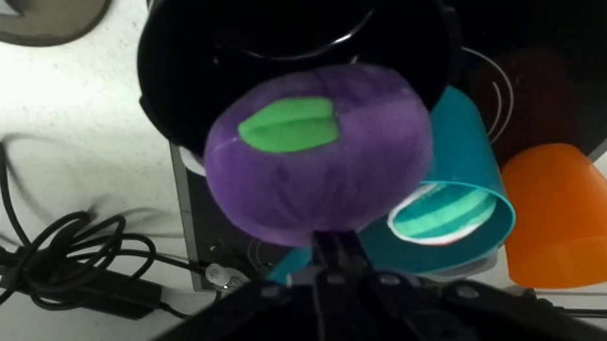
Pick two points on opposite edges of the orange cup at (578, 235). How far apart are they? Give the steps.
True size ≈ 9.5 cm
Edge pixels: (567, 144), (585, 285)
Size in the image = √((585 - 567)² + (285 - 144)²) = 142 px
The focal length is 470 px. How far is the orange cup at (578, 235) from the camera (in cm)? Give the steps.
Distance from the camera = focal length × true size / size in the image = 470 × 9.5 / 142 = 31.4 cm
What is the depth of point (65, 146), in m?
0.35
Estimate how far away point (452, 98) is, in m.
0.26
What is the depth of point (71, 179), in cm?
39.2
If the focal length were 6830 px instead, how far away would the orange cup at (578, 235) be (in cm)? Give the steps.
Distance from the camera = focal length × true size / size in the image = 6830 × 9.5 / 142 = 456.9 cm
